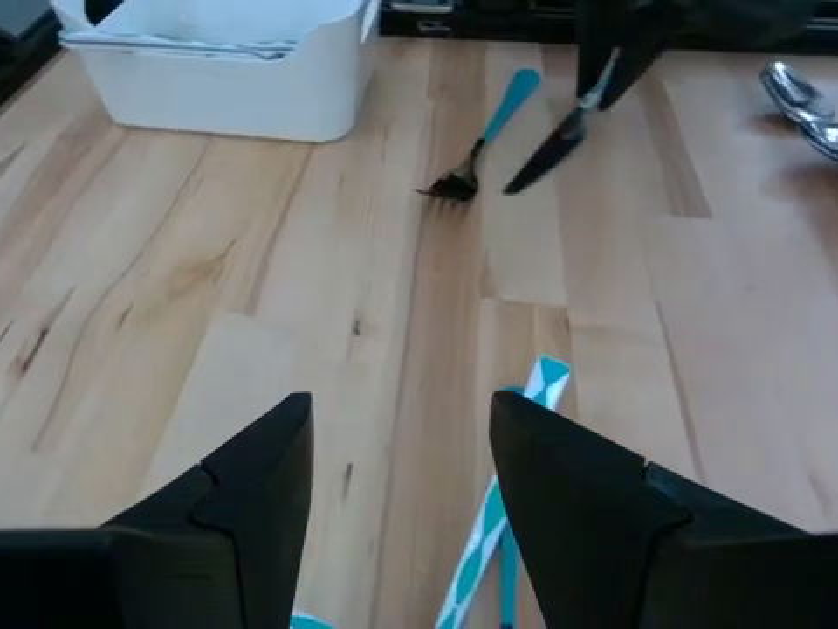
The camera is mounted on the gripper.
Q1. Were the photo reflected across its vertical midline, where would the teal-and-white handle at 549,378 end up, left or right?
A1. left

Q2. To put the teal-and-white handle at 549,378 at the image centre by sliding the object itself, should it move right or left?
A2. left

